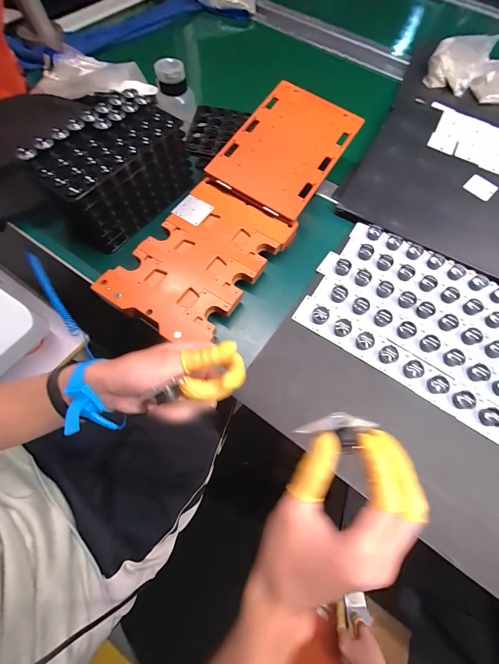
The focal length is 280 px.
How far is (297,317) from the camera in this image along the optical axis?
386 mm

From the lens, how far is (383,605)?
74.0 cm

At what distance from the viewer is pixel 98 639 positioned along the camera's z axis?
0.402m

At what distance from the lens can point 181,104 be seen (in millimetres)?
439

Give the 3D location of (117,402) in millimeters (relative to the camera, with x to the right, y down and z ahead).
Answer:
(-122, 63, 280)

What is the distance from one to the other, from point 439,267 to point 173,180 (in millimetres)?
437

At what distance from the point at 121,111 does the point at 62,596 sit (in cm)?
60.7

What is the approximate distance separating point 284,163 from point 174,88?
0.216 metres

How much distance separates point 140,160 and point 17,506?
0.476 metres

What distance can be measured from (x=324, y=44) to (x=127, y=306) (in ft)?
2.833

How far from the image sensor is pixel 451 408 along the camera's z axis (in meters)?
0.343

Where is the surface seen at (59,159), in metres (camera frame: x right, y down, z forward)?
(-0.236, -0.220, 0.349)

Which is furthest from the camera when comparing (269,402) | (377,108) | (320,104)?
(377,108)

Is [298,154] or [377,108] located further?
[377,108]

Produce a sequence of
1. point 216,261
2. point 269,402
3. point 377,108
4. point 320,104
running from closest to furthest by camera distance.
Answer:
1. point 269,402
2. point 216,261
3. point 320,104
4. point 377,108

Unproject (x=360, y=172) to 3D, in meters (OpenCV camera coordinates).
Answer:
(0.200, -0.288, 0.464)

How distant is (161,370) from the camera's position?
251 mm

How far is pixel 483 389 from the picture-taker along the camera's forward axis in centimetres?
35.1

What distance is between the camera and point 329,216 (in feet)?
1.478

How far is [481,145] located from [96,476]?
0.885m

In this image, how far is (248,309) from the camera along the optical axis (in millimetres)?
400

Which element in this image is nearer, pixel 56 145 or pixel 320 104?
pixel 56 145

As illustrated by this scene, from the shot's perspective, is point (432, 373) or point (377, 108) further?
point (377, 108)
